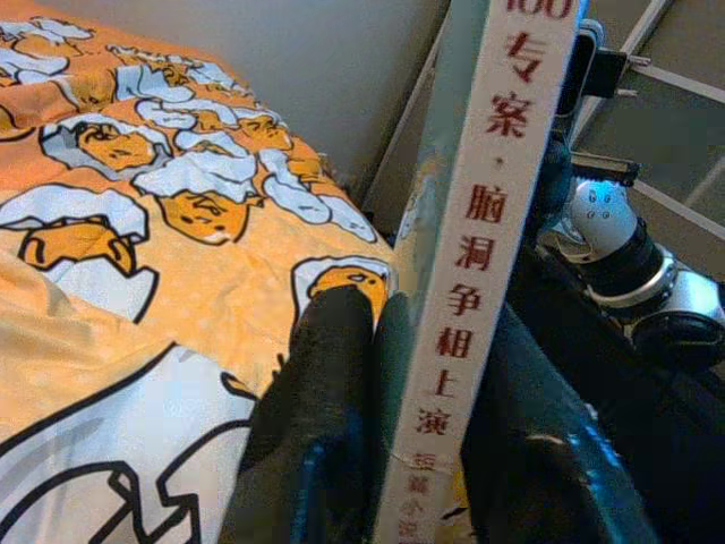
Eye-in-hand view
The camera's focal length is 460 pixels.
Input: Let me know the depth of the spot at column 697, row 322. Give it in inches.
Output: Approximately 13.4 inches.
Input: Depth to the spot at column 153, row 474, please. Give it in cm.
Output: I'd estimate 31.1 centimetres.
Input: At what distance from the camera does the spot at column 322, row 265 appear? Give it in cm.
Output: 61.0 centimetres or so.
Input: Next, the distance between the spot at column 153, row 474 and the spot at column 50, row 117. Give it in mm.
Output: My estimate is 596 millimetres.
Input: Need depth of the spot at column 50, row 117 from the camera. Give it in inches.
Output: Looks like 26.2 inches.
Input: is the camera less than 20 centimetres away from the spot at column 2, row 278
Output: no
